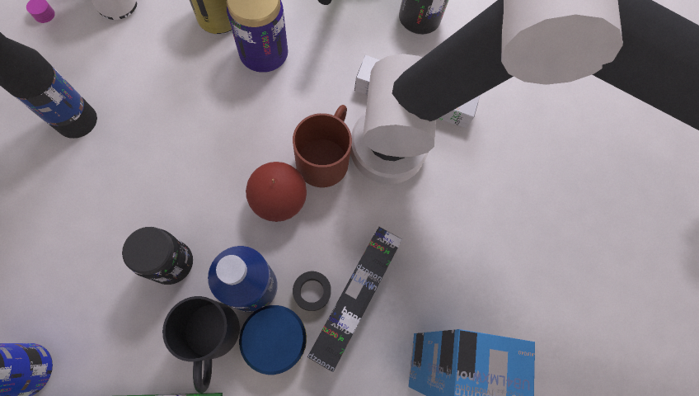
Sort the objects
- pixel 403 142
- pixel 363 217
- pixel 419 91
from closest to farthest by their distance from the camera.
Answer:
pixel 419 91, pixel 403 142, pixel 363 217

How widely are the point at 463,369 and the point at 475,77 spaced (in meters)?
0.276

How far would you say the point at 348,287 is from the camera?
0.581m

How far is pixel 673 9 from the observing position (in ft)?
2.673

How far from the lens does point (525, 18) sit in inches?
13.64

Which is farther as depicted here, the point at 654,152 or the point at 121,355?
the point at 654,152

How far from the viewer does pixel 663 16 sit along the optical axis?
354 millimetres

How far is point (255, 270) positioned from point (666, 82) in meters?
0.427

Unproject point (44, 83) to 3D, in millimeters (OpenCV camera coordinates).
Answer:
(-382, -143, 555)

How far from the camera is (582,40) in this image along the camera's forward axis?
13.69 inches

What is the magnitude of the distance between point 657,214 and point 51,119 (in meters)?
0.899

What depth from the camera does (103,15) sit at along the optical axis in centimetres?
72.4

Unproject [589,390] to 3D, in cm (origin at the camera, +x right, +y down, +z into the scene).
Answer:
(32.5, 26.0, 60.1)

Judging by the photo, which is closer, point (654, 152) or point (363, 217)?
point (363, 217)

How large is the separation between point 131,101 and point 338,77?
1.072 feet

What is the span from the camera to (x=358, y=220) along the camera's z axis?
655mm

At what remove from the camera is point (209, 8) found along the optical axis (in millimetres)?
678

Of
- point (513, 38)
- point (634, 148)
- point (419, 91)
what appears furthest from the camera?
point (634, 148)

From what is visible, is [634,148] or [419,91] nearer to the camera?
[419,91]

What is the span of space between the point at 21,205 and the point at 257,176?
1.145ft

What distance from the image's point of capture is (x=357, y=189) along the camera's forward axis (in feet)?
2.198

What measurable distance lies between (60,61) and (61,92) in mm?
162

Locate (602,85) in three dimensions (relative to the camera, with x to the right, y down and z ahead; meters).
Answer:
(0.429, -0.191, 0.754)
